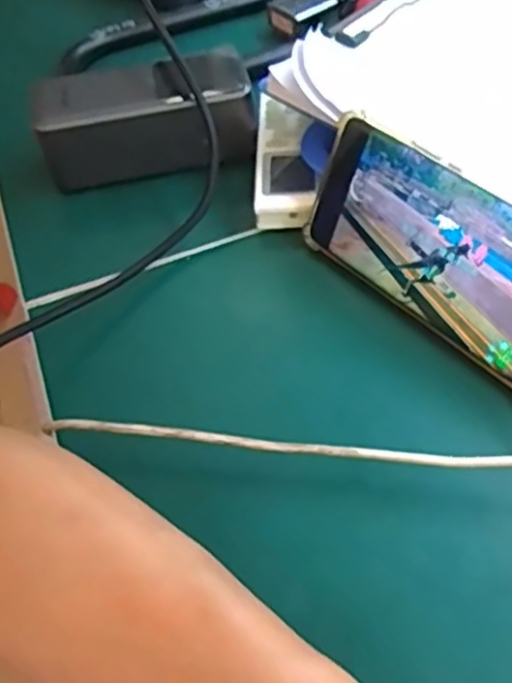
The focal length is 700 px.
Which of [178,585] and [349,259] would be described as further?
[349,259]

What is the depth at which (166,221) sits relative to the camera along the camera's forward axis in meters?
0.416

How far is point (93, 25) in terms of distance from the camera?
0.553 metres

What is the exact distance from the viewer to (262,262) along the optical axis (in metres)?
0.408

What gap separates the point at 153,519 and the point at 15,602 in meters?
0.049

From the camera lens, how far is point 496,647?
0.268 meters

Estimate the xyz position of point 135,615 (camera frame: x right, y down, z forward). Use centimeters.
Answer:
(-3.7, 8.6, 22.6)

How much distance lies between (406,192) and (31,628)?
0.824ft

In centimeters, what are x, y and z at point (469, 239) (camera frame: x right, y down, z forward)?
(10.3, -4.9, 32.6)

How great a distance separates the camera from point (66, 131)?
42.4 cm

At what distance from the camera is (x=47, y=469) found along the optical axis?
0.265m

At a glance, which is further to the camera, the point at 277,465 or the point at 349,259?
the point at 349,259

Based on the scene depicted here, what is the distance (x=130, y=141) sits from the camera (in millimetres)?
437

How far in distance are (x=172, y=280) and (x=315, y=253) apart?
82 mm

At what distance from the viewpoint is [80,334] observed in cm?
37.7

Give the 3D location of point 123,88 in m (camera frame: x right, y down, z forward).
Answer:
(-0.077, -0.150, 0.428)

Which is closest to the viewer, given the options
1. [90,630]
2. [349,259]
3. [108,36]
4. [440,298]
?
[90,630]

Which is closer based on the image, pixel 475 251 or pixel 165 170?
pixel 475 251

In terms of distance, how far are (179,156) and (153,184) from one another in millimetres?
24

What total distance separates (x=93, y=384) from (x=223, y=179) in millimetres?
145

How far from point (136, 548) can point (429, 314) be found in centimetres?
19.0

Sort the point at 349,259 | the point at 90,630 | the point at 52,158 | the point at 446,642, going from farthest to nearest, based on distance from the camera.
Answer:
1. the point at 52,158
2. the point at 349,259
3. the point at 446,642
4. the point at 90,630

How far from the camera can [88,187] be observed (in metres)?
0.461
